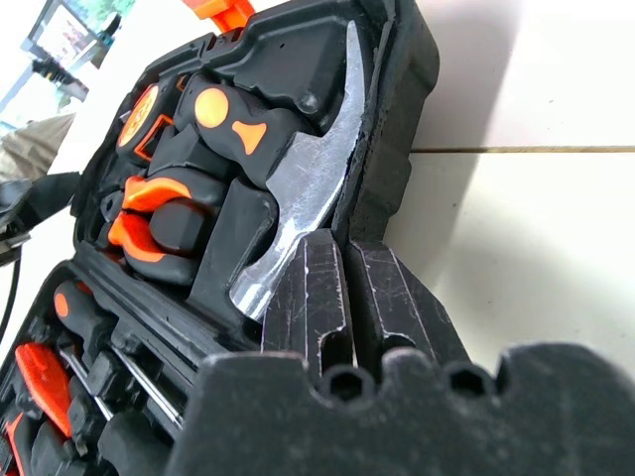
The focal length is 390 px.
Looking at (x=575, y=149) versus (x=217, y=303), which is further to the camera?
(x=217, y=303)

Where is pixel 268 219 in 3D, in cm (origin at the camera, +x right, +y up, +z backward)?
(-1.5, 0.6, -13.7)

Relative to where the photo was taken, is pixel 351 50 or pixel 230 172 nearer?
pixel 351 50

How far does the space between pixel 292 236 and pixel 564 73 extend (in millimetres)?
100

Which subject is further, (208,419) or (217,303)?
(217,303)

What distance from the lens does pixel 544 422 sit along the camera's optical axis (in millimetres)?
42

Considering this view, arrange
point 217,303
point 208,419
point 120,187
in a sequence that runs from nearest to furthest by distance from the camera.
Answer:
point 208,419 < point 217,303 < point 120,187

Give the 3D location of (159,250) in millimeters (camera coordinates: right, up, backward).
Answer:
(-72, -7, -184)

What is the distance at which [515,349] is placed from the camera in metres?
0.052

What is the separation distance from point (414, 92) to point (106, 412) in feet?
0.580

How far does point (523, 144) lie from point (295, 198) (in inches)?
2.91

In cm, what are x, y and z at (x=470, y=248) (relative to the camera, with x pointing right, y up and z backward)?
(4.9, -0.4, -12.1)

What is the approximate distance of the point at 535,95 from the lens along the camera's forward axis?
125 millimetres

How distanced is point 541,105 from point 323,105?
7.2 cm

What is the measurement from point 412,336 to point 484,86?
4.37 inches

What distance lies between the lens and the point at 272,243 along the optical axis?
0.133 meters

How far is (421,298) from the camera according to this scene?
72 millimetres

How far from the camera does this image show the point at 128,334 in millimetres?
167

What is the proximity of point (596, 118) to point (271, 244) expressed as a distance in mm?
106

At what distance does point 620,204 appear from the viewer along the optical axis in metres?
0.102

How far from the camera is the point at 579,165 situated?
0.111 metres

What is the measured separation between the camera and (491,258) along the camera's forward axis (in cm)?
11.7

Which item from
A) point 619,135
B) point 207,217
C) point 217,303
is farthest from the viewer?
point 207,217
